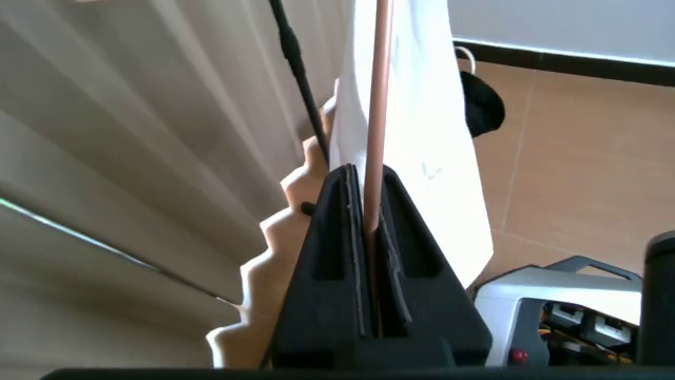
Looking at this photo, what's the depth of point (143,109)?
71.3 cm
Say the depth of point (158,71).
70.5 cm
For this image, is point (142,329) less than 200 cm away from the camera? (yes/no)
yes
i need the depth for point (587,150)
130.6 cm
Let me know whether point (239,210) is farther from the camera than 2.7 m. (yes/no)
no
